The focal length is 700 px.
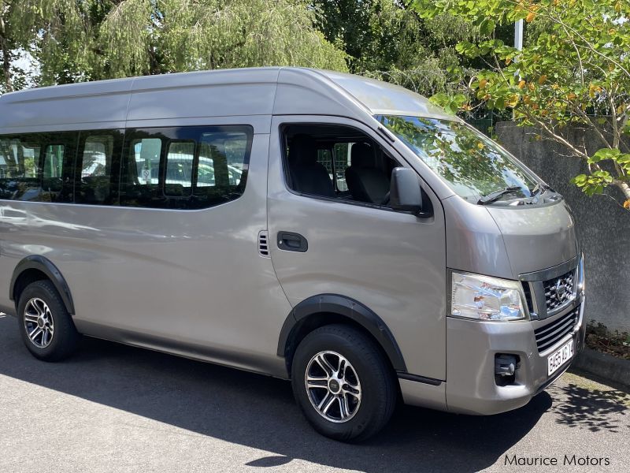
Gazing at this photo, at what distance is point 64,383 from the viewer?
5.71 m

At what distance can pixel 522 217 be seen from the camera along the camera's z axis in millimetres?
4094

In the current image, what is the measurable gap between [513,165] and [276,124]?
1.71 metres

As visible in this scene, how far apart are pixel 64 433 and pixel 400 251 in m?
2.52

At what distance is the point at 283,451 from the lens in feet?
14.2

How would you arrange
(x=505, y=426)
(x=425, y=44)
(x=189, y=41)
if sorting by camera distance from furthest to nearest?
(x=425, y=44), (x=189, y=41), (x=505, y=426)

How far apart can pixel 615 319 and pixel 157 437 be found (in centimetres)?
426

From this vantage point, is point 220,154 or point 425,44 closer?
point 220,154

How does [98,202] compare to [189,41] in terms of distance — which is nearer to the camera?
[98,202]

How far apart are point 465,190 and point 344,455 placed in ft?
5.73

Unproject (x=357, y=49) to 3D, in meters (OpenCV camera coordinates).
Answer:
(1.88, -8.21, 30.92)

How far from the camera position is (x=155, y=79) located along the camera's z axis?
5410 millimetres

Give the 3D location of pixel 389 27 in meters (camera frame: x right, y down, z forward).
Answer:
(3.05, -8.53, 28.86)

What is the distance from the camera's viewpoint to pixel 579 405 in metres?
5.12

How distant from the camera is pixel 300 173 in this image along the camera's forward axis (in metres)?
4.61

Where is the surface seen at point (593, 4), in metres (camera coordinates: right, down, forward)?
(2.04, -1.70, 5.16)

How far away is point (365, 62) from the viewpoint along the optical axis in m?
29.4

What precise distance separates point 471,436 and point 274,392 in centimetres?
162

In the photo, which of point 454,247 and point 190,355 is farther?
point 190,355

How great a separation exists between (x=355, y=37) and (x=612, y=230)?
25.8 m

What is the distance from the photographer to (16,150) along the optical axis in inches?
255

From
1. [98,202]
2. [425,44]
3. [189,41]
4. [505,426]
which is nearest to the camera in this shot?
[505,426]

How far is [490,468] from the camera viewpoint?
4.07 meters
